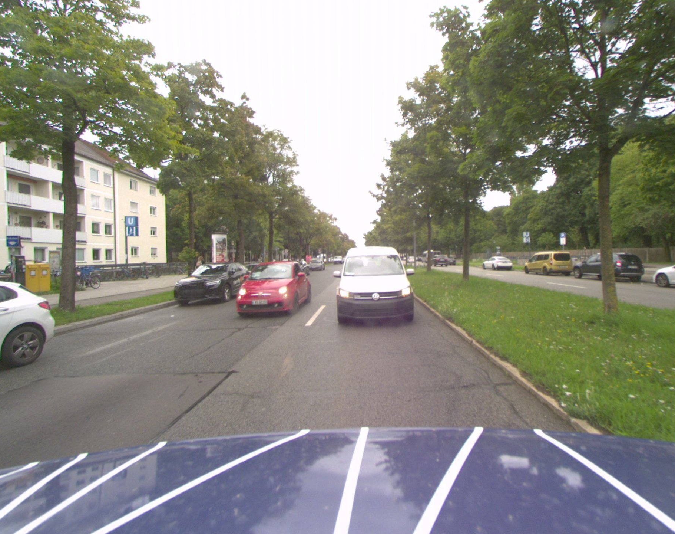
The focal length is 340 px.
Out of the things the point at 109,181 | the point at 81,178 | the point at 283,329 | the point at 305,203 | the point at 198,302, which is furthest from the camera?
the point at 109,181

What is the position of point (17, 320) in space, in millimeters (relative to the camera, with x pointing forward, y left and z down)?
(5894, 5067, 841)

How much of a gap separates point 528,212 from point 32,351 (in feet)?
277

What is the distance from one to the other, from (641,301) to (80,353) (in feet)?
50.5

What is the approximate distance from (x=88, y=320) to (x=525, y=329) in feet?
36.6

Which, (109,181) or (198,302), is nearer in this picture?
(198,302)

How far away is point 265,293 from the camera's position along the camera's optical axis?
9.21 metres

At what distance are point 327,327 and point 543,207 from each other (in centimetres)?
6486

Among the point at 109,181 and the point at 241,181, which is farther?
the point at 109,181

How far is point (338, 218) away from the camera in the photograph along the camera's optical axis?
76495mm

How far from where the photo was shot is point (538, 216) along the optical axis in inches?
2574

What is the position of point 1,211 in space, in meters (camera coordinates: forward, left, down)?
(29.71, 26.94, -4.53)

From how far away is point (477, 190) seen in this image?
1309cm

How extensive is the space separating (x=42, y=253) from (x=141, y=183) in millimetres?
16975

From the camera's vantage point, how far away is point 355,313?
7.21 m

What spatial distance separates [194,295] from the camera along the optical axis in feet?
41.3

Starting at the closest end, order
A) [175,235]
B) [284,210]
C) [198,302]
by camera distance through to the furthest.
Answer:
[198,302], [284,210], [175,235]

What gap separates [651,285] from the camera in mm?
16117

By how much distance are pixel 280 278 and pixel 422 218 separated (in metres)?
12.7

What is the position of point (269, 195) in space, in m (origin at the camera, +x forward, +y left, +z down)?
(23.31, 4.49, -4.88)

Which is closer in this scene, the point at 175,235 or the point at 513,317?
the point at 513,317

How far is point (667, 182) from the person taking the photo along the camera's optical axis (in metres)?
17.3

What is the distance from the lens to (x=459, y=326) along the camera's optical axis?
6.64 metres
